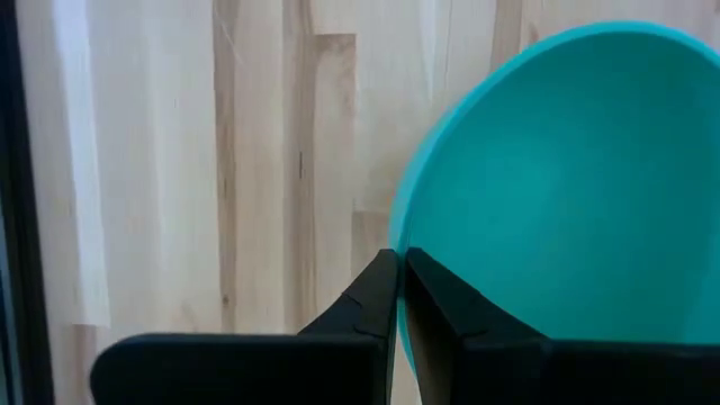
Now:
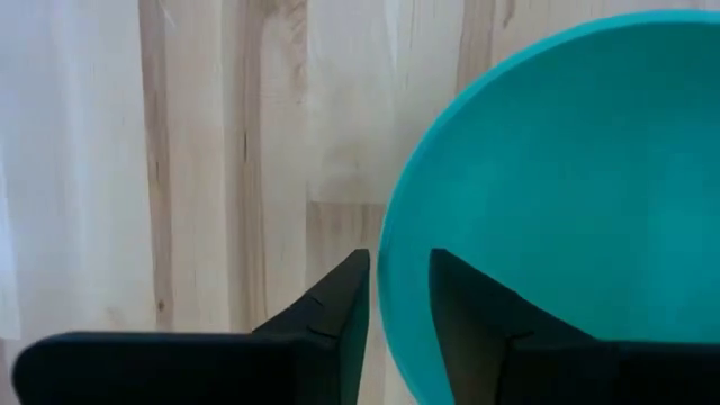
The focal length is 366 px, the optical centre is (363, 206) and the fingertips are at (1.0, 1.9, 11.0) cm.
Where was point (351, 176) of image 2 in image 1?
[390, 190]
